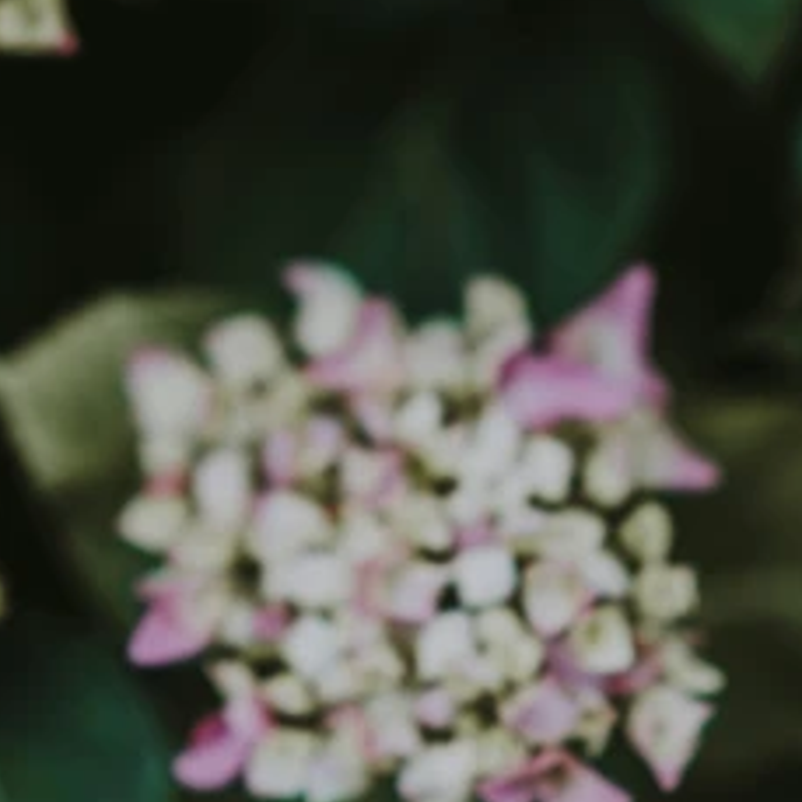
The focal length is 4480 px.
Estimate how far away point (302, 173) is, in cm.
68.4
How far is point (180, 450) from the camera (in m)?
0.609
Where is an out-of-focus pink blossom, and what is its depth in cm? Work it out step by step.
Position in the image: (425, 555)
Edge pixels: (131, 365), (698, 737)
Span in the image = √((698 - 131)² + (737 - 365)²) = 678 px
Real span ≈ 8.9 cm
Depth = focal length × real span / span in the image = 4480 × 8.9 / 678 = 58.8 cm
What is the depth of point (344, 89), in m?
0.689
